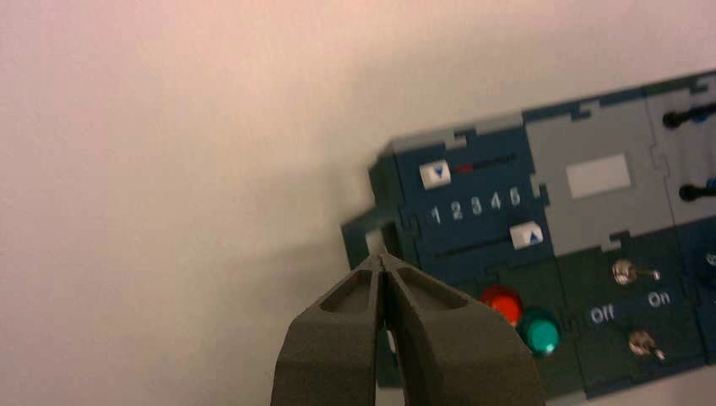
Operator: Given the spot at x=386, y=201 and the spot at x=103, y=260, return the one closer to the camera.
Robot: The spot at x=386, y=201.
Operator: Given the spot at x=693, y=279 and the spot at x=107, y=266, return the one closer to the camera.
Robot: The spot at x=693, y=279.
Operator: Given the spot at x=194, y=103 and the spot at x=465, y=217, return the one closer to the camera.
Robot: The spot at x=465, y=217.
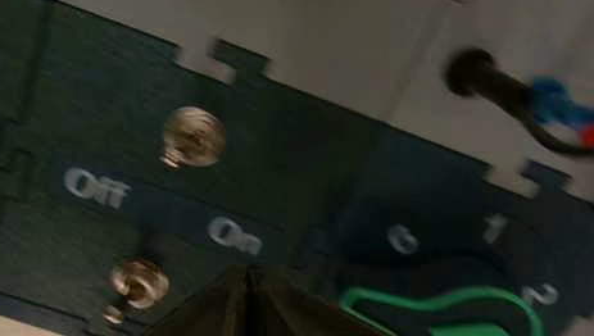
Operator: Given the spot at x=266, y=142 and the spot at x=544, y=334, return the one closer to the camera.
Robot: The spot at x=266, y=142.
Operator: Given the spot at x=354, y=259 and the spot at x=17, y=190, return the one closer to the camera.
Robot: The spot at x=17, y=190.
